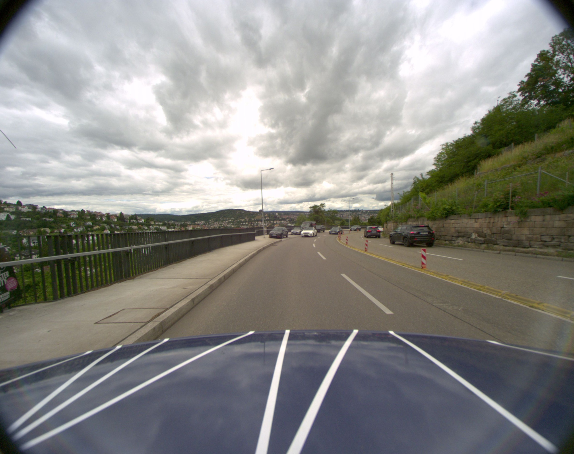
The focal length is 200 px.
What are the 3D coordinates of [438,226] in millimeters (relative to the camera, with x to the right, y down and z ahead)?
(11413, -229, 15290)

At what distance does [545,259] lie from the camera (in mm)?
8243

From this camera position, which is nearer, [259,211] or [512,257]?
[512,257]

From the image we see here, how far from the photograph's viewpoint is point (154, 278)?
6.21 m

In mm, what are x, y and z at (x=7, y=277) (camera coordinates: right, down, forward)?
(-4487, 764, 3219)

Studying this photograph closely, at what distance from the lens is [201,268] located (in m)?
7.64

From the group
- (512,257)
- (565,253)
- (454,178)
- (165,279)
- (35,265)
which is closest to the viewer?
(35,265)

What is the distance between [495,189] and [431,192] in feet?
49.3

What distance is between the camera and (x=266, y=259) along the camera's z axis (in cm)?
1067

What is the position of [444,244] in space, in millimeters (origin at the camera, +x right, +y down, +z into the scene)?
(11188, 1083, 14397)

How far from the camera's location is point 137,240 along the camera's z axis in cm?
623

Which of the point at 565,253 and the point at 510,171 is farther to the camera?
the point at 510,171

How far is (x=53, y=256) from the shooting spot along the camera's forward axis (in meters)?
3.96

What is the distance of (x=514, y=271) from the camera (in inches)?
274

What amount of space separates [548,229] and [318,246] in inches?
462

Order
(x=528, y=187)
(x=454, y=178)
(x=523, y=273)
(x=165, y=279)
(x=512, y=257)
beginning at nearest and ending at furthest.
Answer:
(x=165, y=279), (x=523, y=273), (x=512, y=257), (x=528, y=187), (x=454, y=178)

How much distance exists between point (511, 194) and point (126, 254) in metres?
16.4

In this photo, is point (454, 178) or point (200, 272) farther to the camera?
point (454, 178)

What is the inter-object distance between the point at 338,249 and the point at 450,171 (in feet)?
65.5

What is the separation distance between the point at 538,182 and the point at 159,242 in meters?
16.9

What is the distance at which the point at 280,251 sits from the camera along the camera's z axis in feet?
46.3

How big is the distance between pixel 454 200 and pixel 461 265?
26.9 feet

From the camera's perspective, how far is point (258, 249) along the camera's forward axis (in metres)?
13.7
